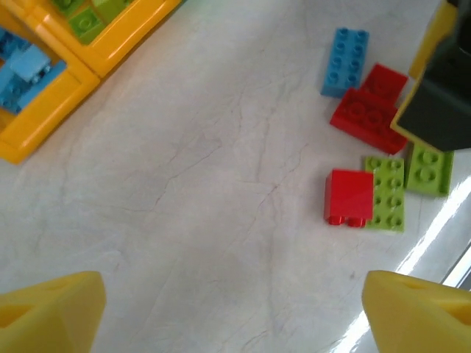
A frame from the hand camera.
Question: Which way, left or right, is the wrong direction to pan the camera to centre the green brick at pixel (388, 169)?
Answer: left

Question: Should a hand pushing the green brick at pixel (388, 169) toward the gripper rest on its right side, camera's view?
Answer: yes

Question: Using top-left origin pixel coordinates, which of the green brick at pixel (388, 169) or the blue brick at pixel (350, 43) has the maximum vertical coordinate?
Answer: the green brick

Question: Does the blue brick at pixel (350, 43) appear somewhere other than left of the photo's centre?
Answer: yes

